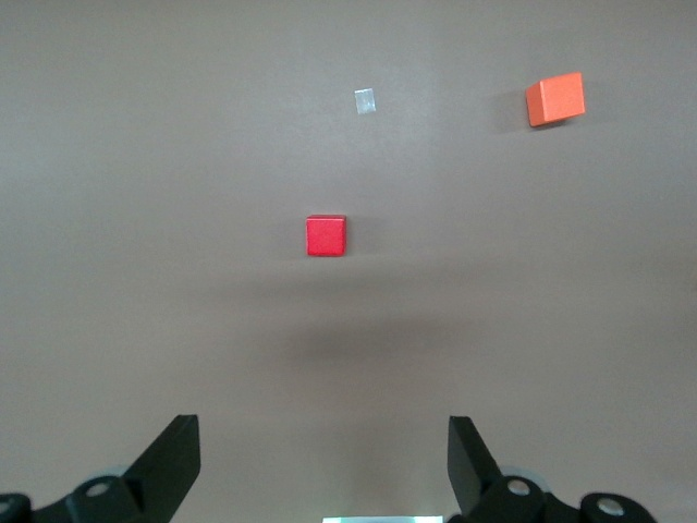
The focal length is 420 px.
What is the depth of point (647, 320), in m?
0.60
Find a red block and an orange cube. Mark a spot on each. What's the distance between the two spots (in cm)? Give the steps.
Red block: at (325, 228), depth ≈ 54.2 cm
Orange cube: at (555, 98), depth ≈ 50.8 cm
Gap across the image ≈ 32.1 cm
Depth gap = 54.2 - 50.8 = 3.4 cm
Distance = √(gap across the image² + depth gap²) = √(32.1² + 3.4²) = 32.3 cm
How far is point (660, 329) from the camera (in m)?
0.61
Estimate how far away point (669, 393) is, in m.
0.62
